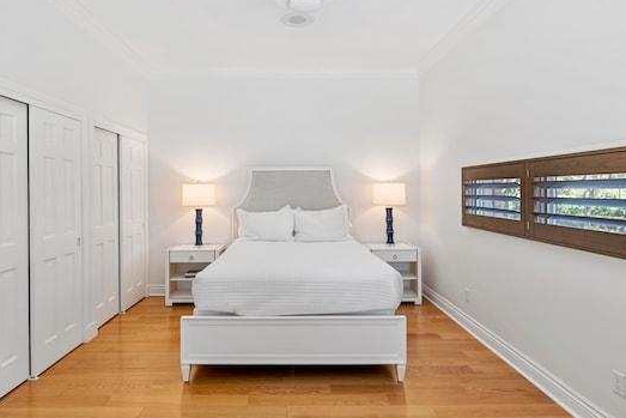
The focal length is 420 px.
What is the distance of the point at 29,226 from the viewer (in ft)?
9.11

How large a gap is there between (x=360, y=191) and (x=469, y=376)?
2.55 m

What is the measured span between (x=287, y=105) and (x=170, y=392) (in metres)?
3.27

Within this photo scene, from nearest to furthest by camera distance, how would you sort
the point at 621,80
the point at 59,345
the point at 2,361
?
1. the point at 621,80
2. the point at 2,361
3. the point at 59,345

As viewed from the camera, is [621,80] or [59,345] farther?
[59,345]

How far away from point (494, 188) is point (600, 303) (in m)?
1.17

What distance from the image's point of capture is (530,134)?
104 inches

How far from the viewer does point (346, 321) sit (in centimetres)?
271

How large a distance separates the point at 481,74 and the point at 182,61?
3056 millimetres

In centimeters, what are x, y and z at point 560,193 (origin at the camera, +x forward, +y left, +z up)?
(239, -143, 9)

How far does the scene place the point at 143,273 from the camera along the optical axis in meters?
4.78

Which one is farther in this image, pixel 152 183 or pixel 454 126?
pixel 152 183

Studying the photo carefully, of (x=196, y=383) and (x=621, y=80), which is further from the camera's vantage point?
(x=196, y=383)

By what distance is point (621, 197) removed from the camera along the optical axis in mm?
1949

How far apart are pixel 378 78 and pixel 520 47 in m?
2.28

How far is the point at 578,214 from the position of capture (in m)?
2.23

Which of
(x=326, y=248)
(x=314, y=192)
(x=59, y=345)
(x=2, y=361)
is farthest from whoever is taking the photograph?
(x=314, y=192)

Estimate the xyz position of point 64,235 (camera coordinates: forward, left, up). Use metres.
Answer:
(3.17, 1.84, -0.19)

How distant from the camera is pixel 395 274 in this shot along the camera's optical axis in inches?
113

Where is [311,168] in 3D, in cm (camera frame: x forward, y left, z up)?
(481, 1, 47)

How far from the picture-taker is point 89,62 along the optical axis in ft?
11.4

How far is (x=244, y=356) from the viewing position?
2.73m

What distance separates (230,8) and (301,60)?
52.2 inches
